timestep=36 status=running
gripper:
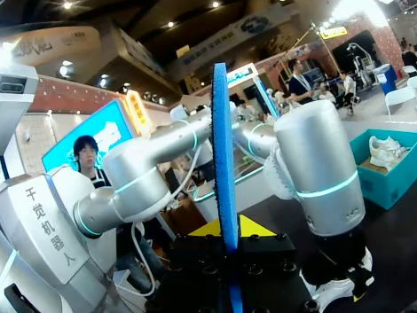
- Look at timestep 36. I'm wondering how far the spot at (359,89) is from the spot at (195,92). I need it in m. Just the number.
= 6.14
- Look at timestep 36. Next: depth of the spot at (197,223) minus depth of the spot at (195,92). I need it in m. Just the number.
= -4.99
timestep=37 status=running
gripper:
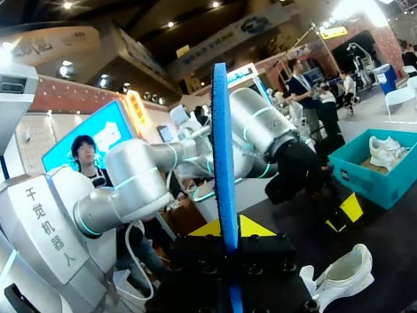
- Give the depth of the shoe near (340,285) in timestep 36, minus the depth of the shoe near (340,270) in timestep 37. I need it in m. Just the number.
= -0.05
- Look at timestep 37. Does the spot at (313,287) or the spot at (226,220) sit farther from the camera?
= spot at (313,287)
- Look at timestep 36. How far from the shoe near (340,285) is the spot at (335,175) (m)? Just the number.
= 0.27
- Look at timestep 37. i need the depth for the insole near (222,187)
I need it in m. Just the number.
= 0.08
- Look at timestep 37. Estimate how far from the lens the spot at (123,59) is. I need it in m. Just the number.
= 4.15
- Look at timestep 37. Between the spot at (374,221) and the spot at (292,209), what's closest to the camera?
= spot at (374,221)
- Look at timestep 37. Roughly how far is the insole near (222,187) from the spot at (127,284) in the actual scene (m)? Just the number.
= 1.28
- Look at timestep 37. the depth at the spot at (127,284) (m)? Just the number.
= 0.91
